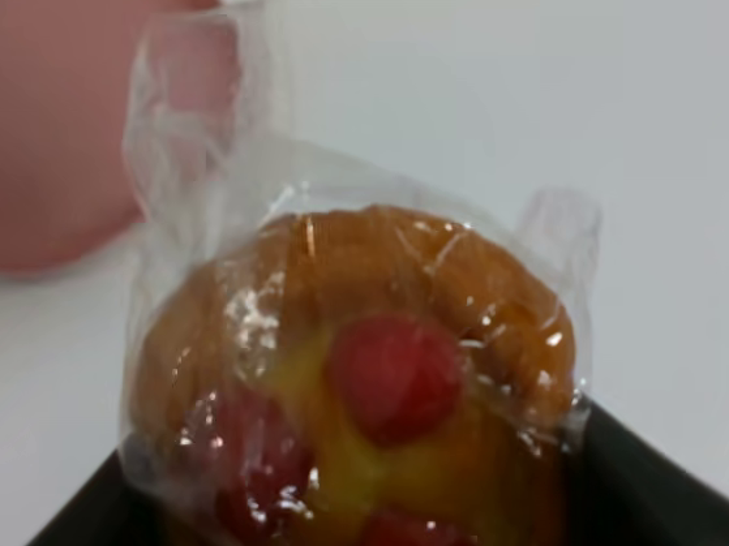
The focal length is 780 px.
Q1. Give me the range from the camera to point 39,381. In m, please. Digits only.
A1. 0.272

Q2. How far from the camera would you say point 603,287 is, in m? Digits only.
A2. 0.300

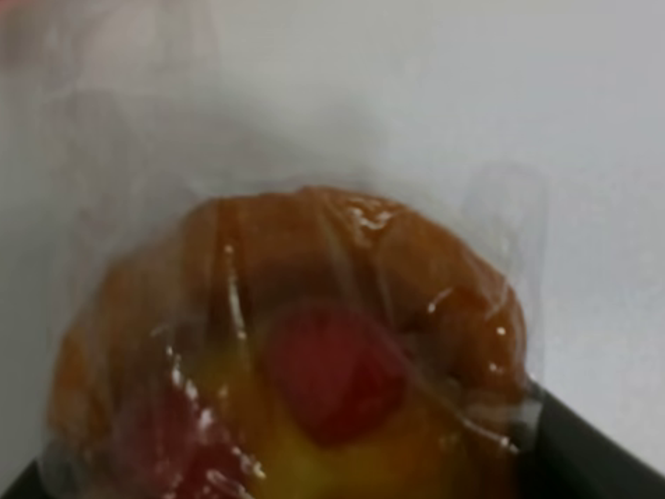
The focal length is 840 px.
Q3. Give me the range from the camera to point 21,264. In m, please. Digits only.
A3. 0.125

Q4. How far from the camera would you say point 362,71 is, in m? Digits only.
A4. 0.125

